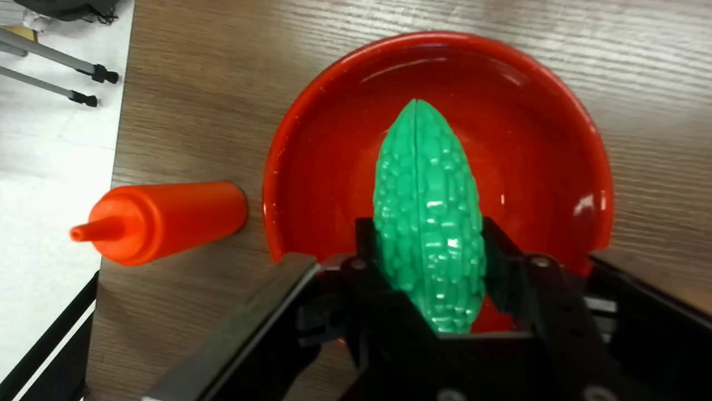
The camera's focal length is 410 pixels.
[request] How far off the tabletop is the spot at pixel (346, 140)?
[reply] approximately 0.7 in
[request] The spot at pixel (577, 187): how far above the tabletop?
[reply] approximately 2.0 in
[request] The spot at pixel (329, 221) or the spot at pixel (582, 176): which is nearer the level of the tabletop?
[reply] the spot at pixel (329, 221)
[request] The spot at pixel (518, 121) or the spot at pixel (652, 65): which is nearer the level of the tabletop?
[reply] the spot at pixel (652, 65)
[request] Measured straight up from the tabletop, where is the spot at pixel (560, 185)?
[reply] approximately 1.4 in
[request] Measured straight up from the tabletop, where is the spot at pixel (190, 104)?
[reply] approximately 0.0 in
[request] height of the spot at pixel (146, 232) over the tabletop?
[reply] approximately 3.9 in
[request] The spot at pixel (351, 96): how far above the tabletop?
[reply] approximately 1.4 in
